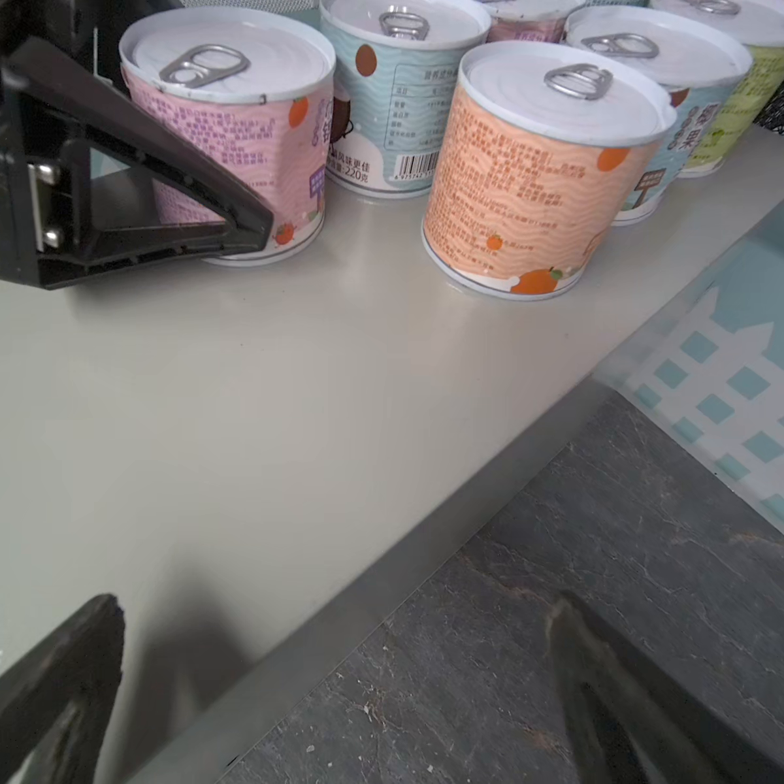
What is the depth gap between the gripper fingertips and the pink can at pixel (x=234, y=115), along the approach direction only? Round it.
10 cm
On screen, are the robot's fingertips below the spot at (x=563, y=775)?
no
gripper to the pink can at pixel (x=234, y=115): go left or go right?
left
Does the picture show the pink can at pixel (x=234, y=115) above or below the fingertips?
above
